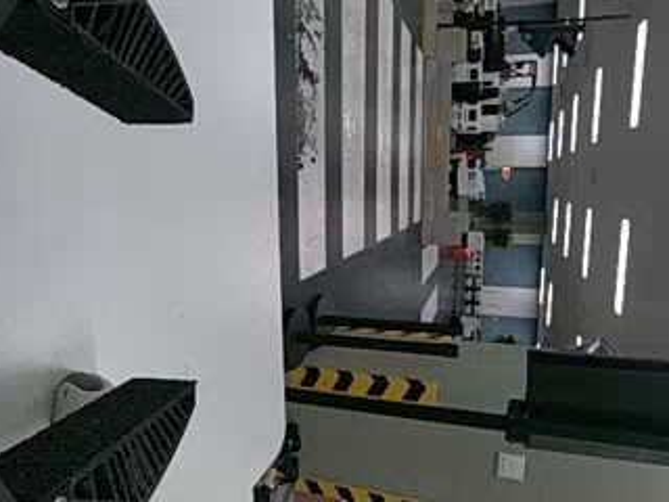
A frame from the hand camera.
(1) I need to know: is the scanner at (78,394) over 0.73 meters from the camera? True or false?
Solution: False
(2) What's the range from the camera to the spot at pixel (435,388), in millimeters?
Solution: 2253 millimeters
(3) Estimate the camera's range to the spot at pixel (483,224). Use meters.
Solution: 11.661 meters
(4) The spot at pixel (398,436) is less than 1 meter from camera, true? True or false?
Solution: False
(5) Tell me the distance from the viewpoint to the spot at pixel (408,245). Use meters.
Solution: 5.579 meters
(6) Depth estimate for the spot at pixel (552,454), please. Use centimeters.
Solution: 207.0 centimeters
